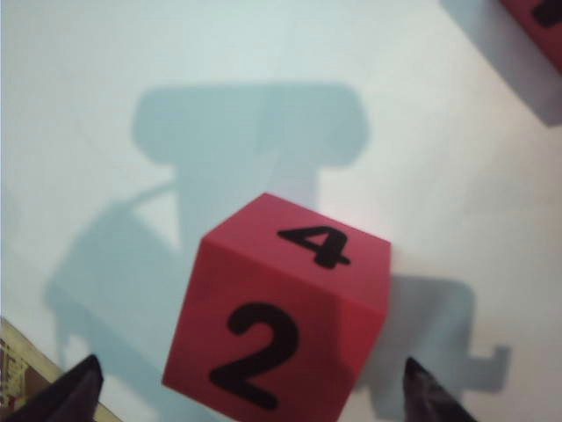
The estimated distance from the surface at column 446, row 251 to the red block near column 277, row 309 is 69 millimeters.
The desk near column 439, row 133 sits 129 millimeters from the camera.
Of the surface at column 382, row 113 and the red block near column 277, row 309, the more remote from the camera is the surface at column 382, row 113.
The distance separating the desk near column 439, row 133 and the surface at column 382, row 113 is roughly 19 millimeters.
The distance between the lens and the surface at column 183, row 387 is 117 millimeters.
